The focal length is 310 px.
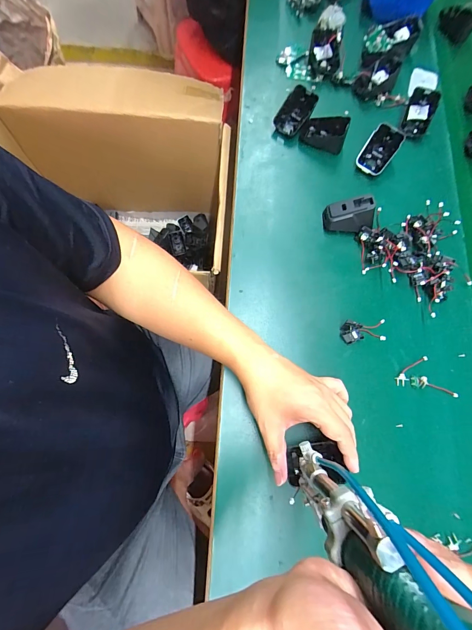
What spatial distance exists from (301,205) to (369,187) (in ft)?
0.376

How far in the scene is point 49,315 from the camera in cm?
23.2

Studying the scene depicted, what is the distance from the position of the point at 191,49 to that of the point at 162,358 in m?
0.874

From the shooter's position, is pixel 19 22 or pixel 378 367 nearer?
pixel 378 367

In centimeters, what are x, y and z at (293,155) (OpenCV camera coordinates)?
(9.3, -25.5, 48.9)

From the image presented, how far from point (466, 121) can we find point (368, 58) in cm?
20.6

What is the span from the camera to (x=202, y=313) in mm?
359

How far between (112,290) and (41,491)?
0.696 feet

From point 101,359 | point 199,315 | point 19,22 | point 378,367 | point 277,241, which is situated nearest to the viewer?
point 101,359

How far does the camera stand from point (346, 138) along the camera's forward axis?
0.477m

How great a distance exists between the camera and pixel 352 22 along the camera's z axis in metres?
0.539

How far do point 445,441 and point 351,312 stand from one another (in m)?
0.193

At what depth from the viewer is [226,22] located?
2.381 feet

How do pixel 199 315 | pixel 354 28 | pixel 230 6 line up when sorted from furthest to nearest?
pixel 230 6
pixel 354 28
pixel 199 315

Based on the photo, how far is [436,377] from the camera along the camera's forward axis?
39.5 cm

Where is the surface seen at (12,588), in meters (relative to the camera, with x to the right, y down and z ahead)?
(-0.145, 0.177, 0.198)

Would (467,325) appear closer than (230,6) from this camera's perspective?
Yes

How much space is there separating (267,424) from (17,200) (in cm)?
30.3

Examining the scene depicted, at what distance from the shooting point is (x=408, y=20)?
0.508 m

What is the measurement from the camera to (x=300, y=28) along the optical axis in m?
0.537

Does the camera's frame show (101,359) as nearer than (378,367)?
Yes

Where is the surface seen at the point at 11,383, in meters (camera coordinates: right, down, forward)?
(-0.144, 0.044, 0.196)

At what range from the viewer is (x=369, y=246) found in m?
0.428
